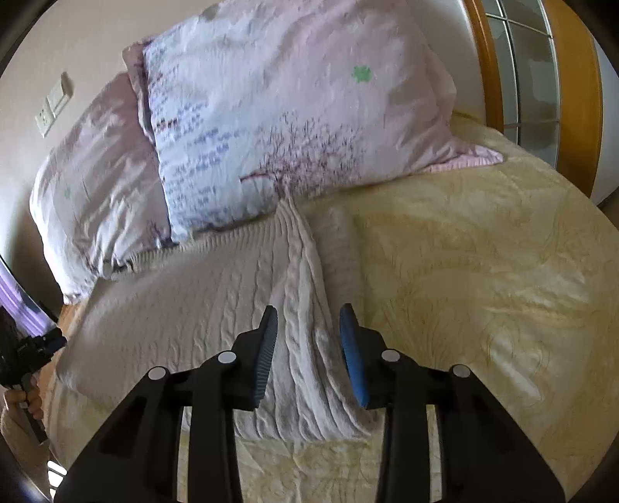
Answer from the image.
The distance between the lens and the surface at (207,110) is 22.6 cm.
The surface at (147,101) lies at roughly 25.5 cm from the camera.
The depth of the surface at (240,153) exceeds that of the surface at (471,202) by 3.9 cm.
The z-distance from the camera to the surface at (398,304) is 15.7 cm.
